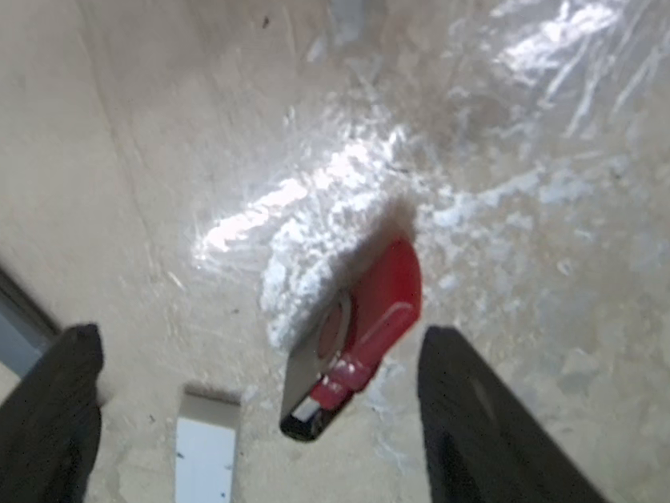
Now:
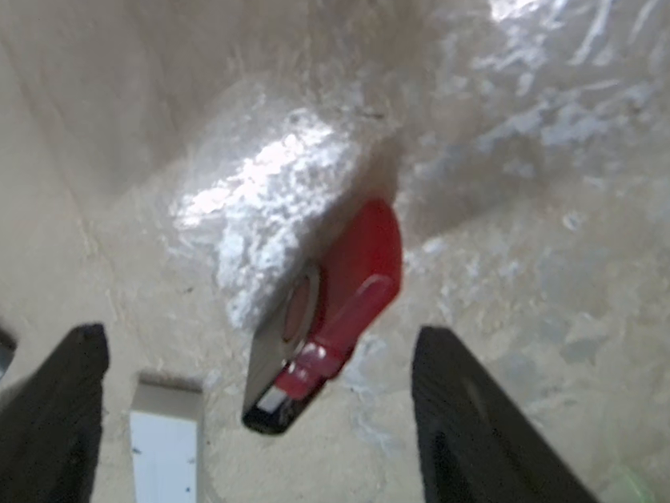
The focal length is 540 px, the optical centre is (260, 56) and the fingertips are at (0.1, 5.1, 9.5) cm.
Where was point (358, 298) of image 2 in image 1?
[383, 322]
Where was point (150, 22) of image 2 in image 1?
[222, 86]
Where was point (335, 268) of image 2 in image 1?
[364, 296]
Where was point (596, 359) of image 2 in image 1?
[589, 391]
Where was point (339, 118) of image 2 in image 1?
[371, 171]
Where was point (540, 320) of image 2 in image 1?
[539, 353]
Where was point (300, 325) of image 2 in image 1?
[333, 344]
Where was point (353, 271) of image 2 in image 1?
[380, 298]
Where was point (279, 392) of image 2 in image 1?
[313, 402]
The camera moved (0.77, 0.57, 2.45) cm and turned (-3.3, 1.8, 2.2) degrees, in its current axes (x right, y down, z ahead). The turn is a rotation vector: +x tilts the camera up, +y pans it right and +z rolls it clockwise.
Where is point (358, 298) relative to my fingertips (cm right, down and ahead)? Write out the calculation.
Match in image 1: (383, 322)
Lens distortion: small, but non-square pixels can throw off triangulation
Depth ≈ 9.8 cm
Right of the camera ≈ 1.8 cm
Down from the camera ≈ 4.1 cm
From the fingertips = (right, down, depth) - fingertips = (1.8, 4.1, 9.8) - (0.1, 5.1, 9.5) = (1.7, -1.0, 0.3) cm
Between the fingers? maybe
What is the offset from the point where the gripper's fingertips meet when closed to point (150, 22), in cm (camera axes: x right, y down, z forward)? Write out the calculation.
Match in image 1: (222, 86)
Lens distortion: small
Without the rotation = (222, 86) rotated by (3.3, -1.8, -2.2) degrees = (206, 57)
Disparity in x = 206 - 150 = 56 px
Pixels from centre = 206 - 260 = -54 px
Depth = (focal length × move right - pixels from centre × move ahead) / disparity = (540 × 0.77 - (-54) × 2.45) / 56 = (415.8 - (-132.3)) / 56 = 548.1 / 56 = 9.8 cm
Right of the camera = (x - centre x) × depth / focal length = (150 - 260) × 9.8 / 540 = -2.0 cm
Down from the camera = (y - centre y) × depth / focal length = (22 - 56) × 9.8 / 540 = -0.6 cm
From the fingertips = (right, down, depth) - fingertips = (-2.0, -0.6, 9.8) - (0.1, 5.1, 9.5) = (-2.1, -5.7, 0.3) cm
Between the fingers? no
